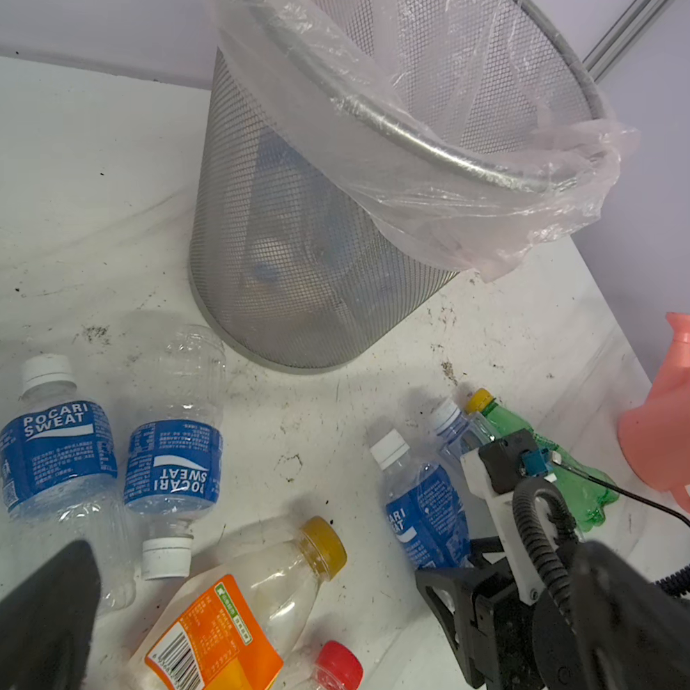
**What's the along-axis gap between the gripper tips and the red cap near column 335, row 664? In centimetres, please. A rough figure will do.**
12

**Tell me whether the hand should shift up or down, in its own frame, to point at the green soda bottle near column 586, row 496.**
down

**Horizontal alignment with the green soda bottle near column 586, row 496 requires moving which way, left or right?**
right

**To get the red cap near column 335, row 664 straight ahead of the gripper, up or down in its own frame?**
down

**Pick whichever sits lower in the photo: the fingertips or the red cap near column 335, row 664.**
the red cap near column 335, row 664

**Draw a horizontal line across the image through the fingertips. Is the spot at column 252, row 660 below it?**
yes

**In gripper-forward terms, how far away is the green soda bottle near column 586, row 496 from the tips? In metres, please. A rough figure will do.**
0.25

